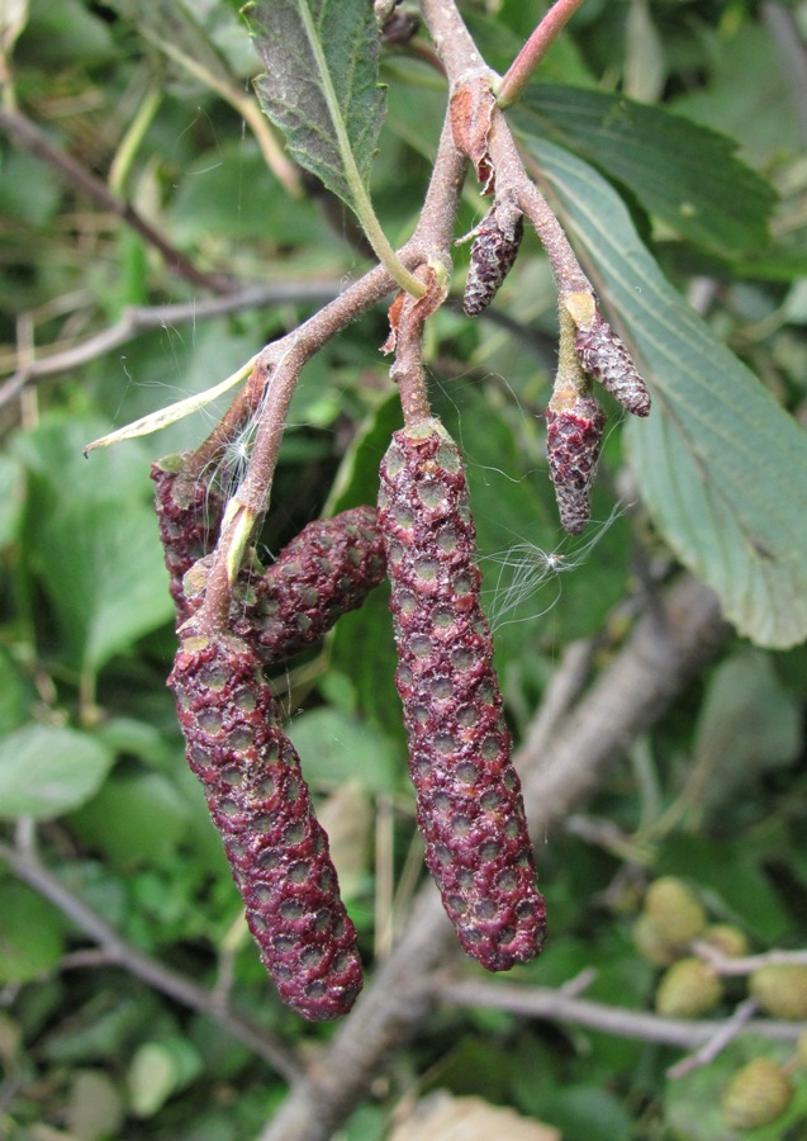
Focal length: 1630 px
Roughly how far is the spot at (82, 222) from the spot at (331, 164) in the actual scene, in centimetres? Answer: roughly 14.9 centimetres
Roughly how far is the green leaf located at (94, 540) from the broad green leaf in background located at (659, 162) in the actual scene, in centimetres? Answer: roughly 9.3 centimetres
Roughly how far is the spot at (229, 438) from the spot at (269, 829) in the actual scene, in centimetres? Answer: roughly 3.3 centimetres
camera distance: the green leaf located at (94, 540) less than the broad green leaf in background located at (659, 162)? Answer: no
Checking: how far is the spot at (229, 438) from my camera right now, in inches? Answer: The depth is 5.4 inches.
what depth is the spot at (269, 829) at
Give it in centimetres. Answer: I'd estimate 12.8 centimetres.
